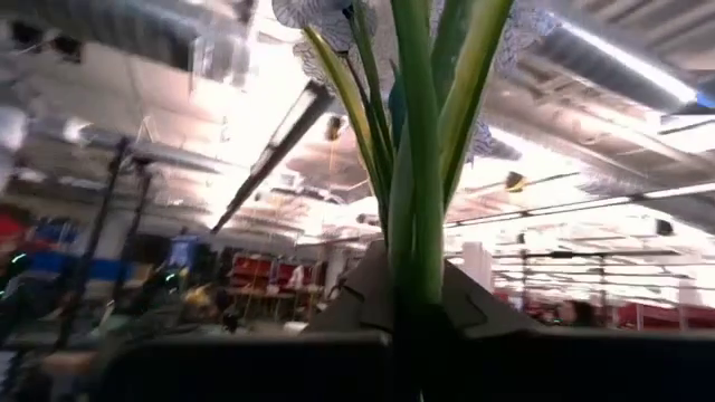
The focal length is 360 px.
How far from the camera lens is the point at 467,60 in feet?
0.294

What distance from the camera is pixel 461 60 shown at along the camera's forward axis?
0.293 ft

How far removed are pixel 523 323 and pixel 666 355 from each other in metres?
0.027

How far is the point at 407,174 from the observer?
0.085 metres

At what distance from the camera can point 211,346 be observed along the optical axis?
0.111 ft

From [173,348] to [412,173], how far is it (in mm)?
61

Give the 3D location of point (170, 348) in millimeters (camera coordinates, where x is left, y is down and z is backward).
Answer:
(18, 14, -34)

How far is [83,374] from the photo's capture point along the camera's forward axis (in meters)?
1.573

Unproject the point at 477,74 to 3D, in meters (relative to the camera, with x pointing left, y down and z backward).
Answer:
(-0.030, -0.032, -0.091)

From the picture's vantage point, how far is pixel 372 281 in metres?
0.077

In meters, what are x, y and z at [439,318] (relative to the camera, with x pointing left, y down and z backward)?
(-0.015, 0.021, -0.066)

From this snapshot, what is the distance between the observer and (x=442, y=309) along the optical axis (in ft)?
0.218

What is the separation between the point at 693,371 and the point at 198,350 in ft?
0.154

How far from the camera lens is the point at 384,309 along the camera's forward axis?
65 mm

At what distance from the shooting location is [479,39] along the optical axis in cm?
9.0
